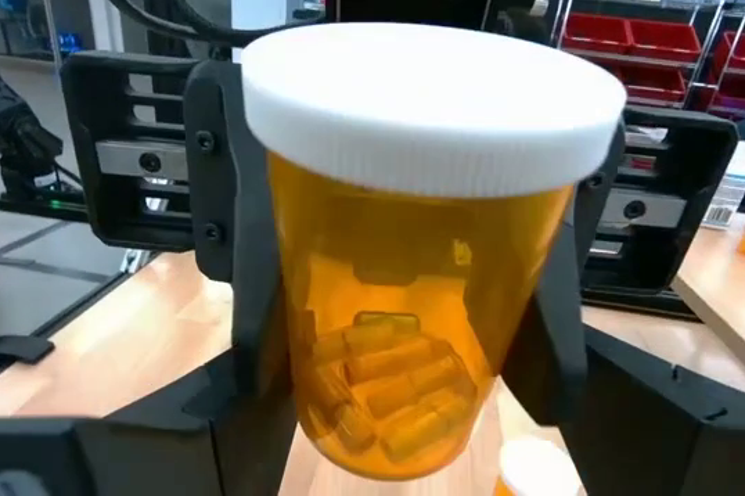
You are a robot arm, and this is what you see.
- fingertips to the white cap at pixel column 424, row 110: 7 centimetres
